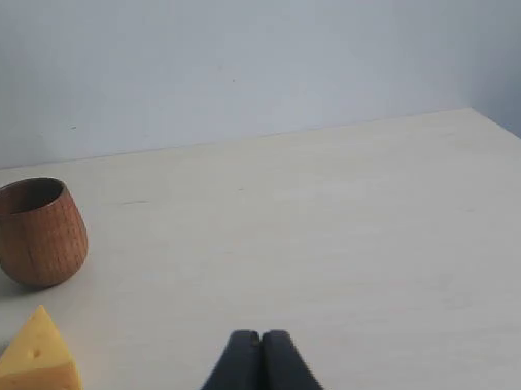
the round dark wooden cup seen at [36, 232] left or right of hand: left
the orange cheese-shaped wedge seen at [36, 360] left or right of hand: left
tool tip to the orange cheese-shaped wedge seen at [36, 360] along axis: 16.1 cm
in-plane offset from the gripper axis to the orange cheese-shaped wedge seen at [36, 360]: 13.1 cm to the left and 10.9 cm down
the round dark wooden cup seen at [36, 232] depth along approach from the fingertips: 26.1 cm
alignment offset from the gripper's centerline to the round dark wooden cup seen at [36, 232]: 16.4 cm to the left and 6.5 cm down
